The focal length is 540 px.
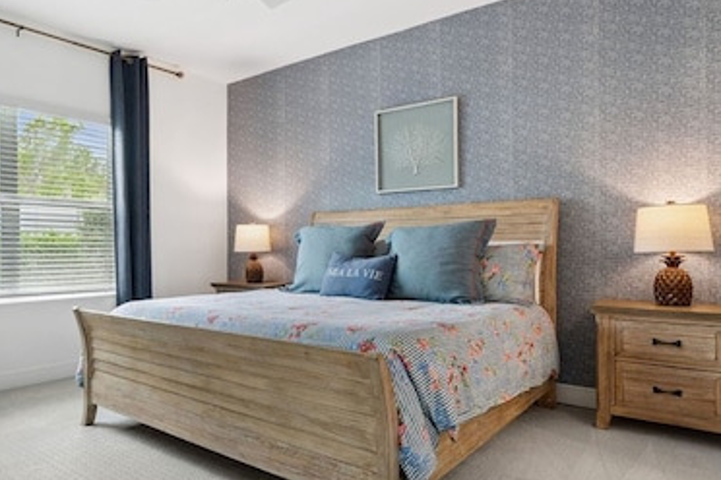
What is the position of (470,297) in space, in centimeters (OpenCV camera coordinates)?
(57, 32, 318)

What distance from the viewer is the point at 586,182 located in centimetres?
362

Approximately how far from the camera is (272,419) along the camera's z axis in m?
2.09

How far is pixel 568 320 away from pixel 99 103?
12.1ft

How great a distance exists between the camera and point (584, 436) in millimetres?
3057

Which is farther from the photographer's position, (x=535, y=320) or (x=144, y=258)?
(x=144, y=258)

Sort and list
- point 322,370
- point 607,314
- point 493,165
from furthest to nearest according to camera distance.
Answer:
1. point 493,165
2. point 607,314
3. point 322,370

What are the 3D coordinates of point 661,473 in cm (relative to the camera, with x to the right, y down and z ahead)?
(126, 101, 264)

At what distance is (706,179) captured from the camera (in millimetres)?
3326

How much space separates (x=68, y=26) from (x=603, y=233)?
12.6 ft

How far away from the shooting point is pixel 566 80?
3.68m

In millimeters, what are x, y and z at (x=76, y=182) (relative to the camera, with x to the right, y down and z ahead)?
(-2236, -452, 3959)

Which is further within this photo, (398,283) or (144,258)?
(144,258)

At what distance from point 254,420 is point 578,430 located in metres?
1.87

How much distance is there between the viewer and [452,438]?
214 centimetres

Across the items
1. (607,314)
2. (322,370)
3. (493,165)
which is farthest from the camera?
(493,165)

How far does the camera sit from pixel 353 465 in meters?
1.88

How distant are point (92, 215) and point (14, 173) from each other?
696 mm

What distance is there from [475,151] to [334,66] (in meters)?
1.44

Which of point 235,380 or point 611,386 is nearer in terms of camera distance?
point 235,380

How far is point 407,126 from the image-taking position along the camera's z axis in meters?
4.19

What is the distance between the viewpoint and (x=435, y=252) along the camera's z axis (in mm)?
3264

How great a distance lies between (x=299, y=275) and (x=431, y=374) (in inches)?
72.7
